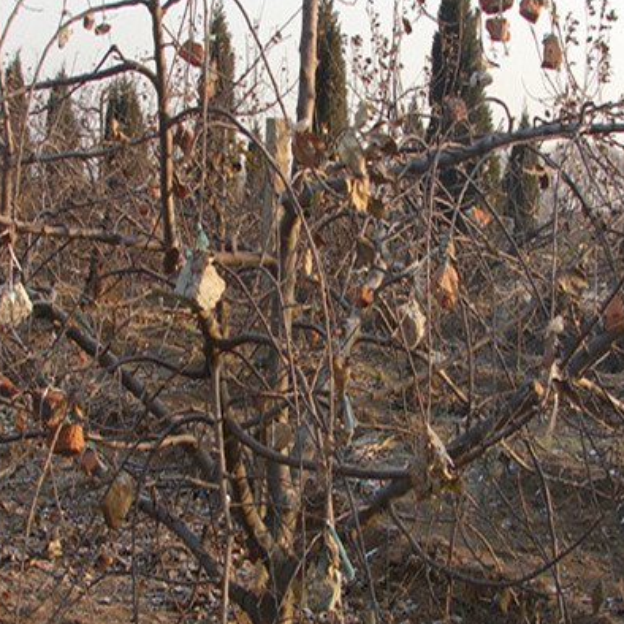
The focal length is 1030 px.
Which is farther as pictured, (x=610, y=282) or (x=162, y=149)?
(x=610, y=282)

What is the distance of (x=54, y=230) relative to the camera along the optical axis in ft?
7.89

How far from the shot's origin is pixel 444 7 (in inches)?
499

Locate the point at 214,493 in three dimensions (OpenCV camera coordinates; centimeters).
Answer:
(-33, 60, 344)

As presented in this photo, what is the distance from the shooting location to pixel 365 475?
2.63 metres

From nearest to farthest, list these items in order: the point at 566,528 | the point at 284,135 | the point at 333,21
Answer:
the point at 284,135
the point at 566,528
the point at 333,21

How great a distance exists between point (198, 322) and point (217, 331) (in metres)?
0.06

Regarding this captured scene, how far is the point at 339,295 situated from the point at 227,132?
1144 mm

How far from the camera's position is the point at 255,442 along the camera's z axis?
8.89ft

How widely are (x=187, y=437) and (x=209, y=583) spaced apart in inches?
79.5

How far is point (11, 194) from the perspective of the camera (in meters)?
2.32

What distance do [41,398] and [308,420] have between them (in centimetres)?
60

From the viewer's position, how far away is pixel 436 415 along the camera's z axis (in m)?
4.58

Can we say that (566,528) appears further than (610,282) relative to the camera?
Yes

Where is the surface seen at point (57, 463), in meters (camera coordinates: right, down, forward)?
(-1.53, 0.91, 6.19)

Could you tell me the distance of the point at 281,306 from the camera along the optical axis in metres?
2.29

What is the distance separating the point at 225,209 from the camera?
3600mm

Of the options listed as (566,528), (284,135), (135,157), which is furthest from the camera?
(566,528)

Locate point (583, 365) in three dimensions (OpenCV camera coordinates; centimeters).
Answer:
(66, 13, 249)

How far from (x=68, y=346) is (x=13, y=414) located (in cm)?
170

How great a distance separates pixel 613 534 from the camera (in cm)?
655

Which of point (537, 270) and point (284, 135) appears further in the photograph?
point (537, 270)

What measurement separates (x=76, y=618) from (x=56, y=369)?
1993 mm
